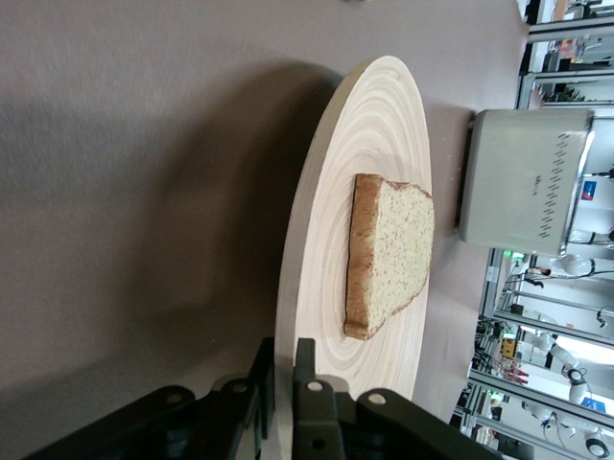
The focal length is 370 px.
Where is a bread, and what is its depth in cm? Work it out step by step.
Position in the image: (393, 216)
Edges: (383, 324), (396, 183)
Span in pixels = √((396 − 383)² + (324 − 183)²) = 142 px
True span ≈ 10.0 cm
Depth = focal length × true span ÷ span in pixels = 370 × 10.0 ÷ 142 = 26.1 cm
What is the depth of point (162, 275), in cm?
15.6
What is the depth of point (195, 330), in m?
0.175
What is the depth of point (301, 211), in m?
0.147
